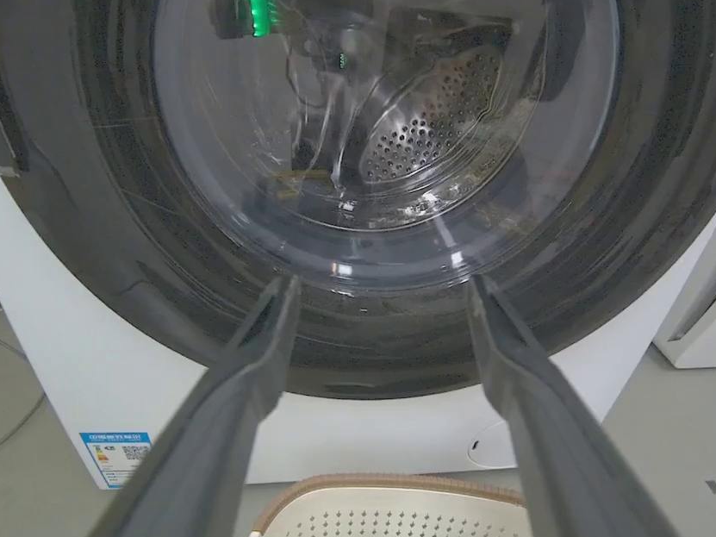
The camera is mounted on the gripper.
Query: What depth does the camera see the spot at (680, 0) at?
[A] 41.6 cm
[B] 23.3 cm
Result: B
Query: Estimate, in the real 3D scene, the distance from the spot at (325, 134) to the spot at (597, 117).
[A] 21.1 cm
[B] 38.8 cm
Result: A
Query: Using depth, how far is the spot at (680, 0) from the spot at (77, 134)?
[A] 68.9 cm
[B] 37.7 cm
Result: B
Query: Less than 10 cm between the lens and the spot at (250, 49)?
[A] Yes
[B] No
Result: B
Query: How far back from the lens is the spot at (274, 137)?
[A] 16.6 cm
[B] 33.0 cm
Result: B
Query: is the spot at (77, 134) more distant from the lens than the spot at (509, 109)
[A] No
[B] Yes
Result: A
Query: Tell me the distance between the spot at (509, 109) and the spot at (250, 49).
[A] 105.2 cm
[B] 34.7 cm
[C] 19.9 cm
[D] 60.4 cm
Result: C
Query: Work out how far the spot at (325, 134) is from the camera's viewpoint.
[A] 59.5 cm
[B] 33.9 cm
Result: B
